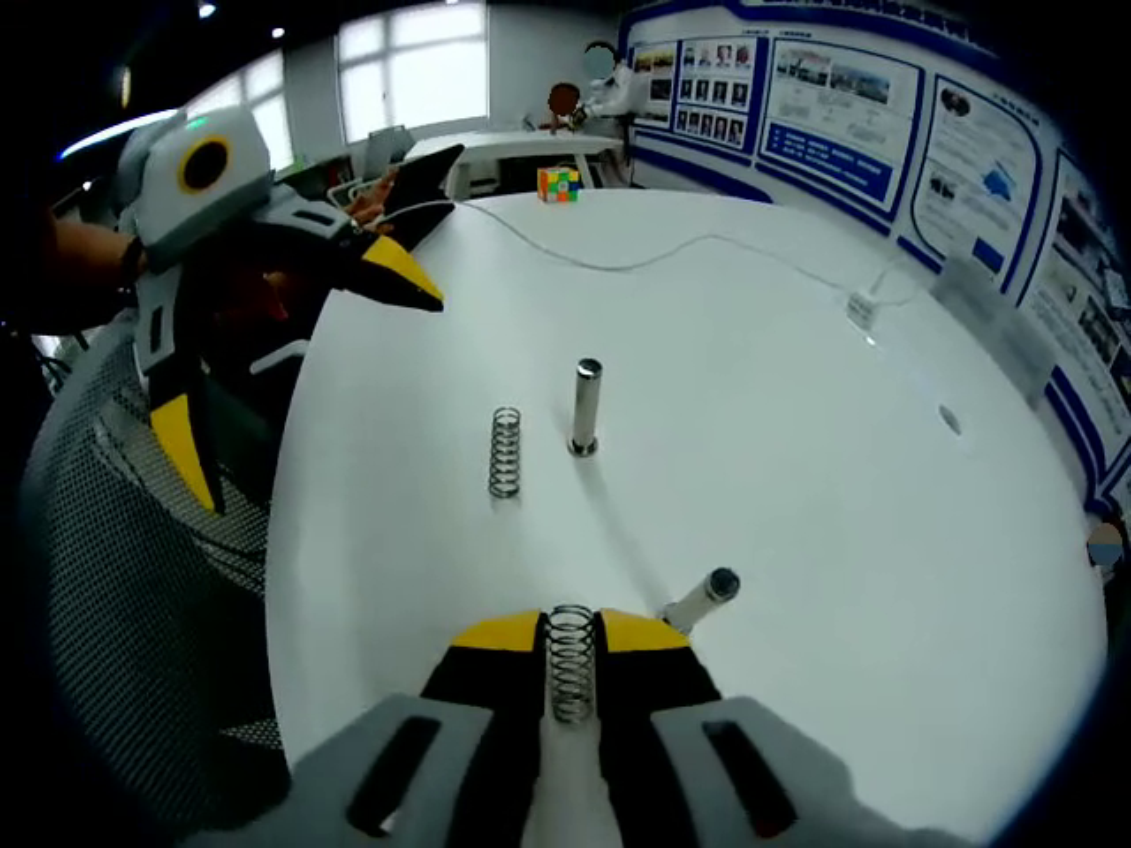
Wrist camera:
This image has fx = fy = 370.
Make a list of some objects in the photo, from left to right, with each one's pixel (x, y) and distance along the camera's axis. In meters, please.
1. colorful rubik's cube: [554, 184]; 0.515 m
2. silver metal cylinder: [582, 442]; 0.197 m
3. silver metal cylinder: [720, 587]; 0.102 m
4. white power adapter: [861, 310]; 0.319 m

